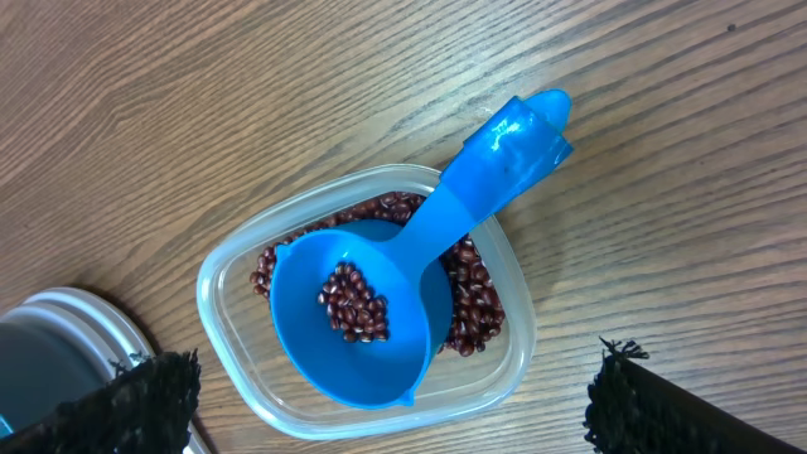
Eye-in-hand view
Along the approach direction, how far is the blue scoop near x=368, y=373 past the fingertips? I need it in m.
about 0.089 m
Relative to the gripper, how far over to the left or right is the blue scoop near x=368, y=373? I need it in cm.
1.7 cm left
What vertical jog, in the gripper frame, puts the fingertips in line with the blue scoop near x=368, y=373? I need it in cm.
8.7 cm down
